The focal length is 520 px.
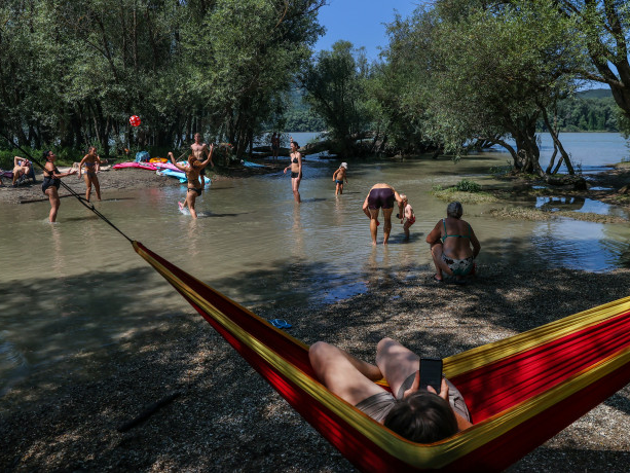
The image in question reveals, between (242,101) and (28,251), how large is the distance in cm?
1590

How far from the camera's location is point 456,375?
275 cm

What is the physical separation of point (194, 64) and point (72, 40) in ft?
16.4

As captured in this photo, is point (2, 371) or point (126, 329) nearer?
point (2, 371)

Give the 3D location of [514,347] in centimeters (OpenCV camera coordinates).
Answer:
(110, 61, 282)

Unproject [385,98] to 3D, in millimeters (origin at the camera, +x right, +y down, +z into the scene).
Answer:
(4253, -8282, 30823)

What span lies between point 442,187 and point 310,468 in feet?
53.0

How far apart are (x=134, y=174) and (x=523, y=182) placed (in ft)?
48.0

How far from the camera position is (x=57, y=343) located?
16.6 feet

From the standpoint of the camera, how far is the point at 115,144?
24.5 meters

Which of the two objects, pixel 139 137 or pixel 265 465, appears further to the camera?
pixel 139 137

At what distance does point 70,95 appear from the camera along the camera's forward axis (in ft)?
67.7

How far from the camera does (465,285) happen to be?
650 centimetres

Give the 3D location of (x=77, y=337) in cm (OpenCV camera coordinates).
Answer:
(-237, 101, 520)

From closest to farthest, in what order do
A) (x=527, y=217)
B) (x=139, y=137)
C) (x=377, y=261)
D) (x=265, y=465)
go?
(x=265, y=465) < (x=377, y=261) < (x=527, y=217) < (x=139, y=137)

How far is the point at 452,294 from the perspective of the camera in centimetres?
614

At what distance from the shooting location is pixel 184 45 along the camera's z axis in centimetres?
2121

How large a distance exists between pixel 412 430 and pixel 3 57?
22.9 metres

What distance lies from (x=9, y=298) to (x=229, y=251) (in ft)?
11.4

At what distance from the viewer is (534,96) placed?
14.2 metres

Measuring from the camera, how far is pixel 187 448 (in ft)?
10.0

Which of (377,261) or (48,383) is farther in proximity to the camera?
(377,261)

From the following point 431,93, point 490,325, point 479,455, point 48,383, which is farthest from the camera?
point 431,93
